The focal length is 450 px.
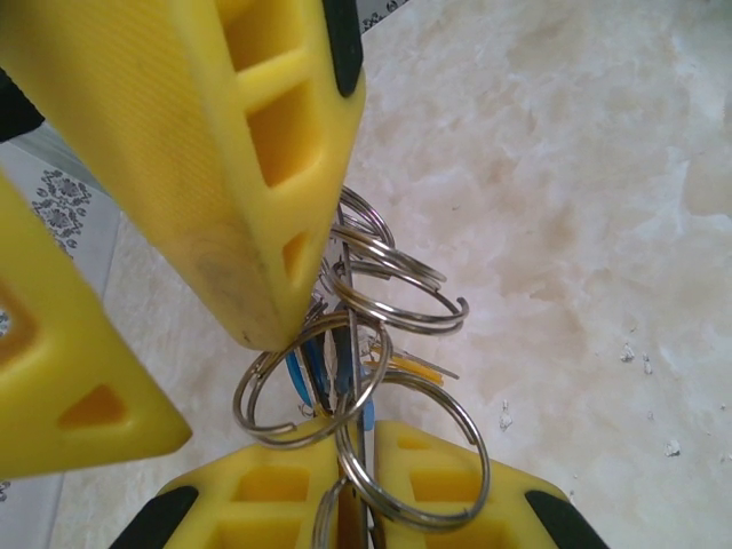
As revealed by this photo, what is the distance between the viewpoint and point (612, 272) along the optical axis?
251 mm

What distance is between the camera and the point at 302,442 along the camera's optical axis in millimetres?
77

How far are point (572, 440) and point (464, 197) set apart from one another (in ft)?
0.58

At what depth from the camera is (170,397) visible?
43.7 cm

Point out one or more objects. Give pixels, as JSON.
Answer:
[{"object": "yellow key", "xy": [412, 368]}]

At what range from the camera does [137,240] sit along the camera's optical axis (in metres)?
0.62

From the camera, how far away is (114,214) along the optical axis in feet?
2.35

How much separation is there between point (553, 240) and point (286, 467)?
251 millimetres

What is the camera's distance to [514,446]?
24.4cm

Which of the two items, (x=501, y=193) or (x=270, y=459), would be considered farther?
(x=501, y=193)

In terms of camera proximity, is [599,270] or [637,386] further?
[599,270]

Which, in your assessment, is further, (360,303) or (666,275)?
(666,275)

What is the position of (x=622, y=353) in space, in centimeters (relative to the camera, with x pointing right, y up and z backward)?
(13.7, -3.9, -23.2)

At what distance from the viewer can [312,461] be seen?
0.07 m

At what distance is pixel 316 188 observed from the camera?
0.06 m

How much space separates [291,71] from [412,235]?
0.30 metres

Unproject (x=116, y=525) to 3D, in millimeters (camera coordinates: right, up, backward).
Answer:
(-222, -226, -407)

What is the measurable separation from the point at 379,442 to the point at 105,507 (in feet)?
1.53
